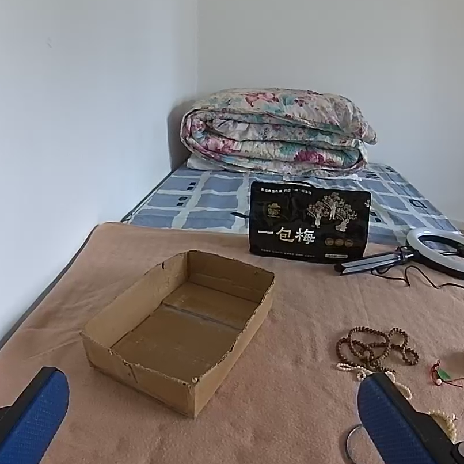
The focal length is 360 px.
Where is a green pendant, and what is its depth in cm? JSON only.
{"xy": [444, 374], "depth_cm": 41.0}
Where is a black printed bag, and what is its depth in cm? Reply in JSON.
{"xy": [309, 220], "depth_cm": 66.1}
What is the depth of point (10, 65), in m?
0.40
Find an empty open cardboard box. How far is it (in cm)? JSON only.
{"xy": [179, 321], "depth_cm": 52.2}
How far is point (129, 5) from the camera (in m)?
0.74
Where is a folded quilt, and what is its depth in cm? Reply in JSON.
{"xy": [274, 131], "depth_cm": 123.9}
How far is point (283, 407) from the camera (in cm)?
39.1
